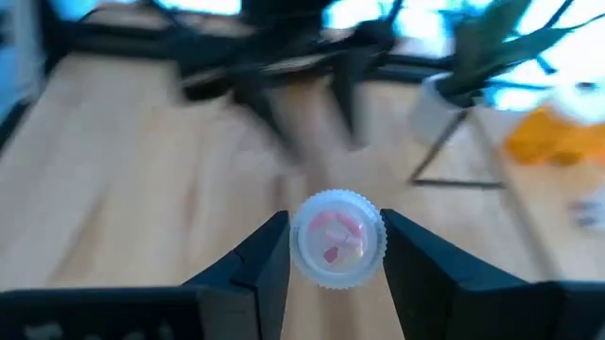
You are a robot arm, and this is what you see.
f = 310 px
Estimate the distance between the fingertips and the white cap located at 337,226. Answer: 0.012 m
